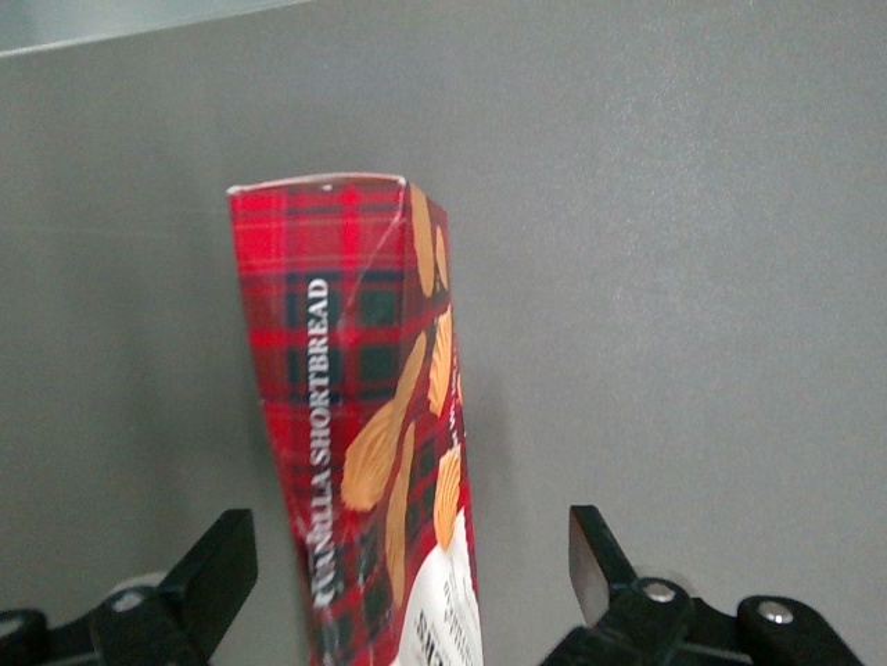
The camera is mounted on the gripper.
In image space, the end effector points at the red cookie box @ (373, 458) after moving up.
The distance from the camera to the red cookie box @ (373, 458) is twelve centimetres.
